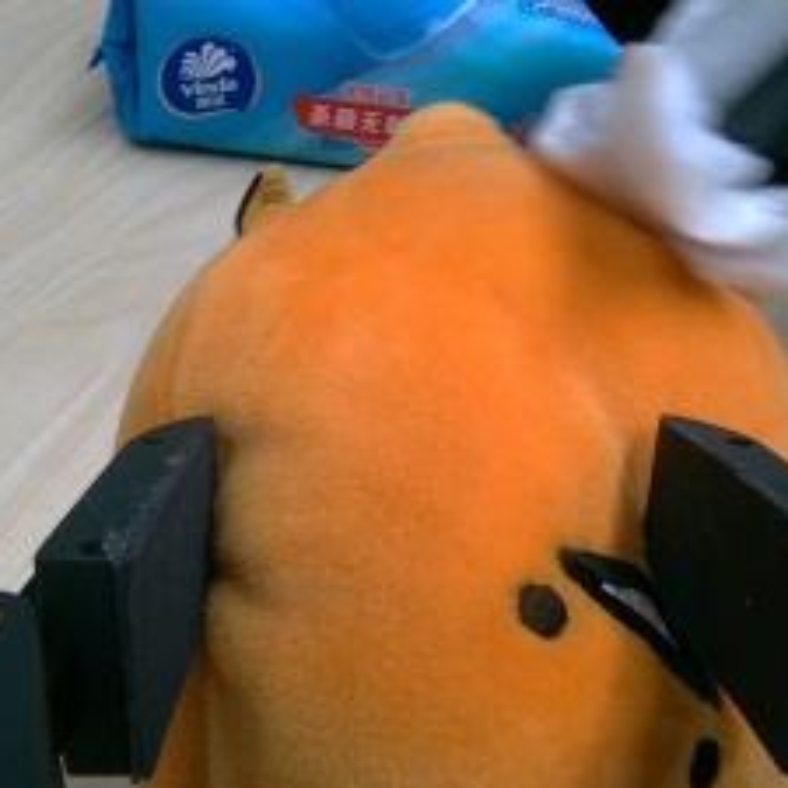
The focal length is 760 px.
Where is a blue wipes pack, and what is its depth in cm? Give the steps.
Position in the image: (288, 78)
Edge pixels: (113, 84), (565, 84)
Apparent span = 565 − 113 = 452 px
Actual span ≈ 17.0 cm
Depth = focal length × actual span ÷ apparent span = 760 × 17.0 ÷ 452 = 28.6 cm
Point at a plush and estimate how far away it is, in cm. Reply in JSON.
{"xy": [436, 341], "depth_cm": 9.2}
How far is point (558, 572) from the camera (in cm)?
8.5
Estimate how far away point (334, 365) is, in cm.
9.1
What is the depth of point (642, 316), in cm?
9.9
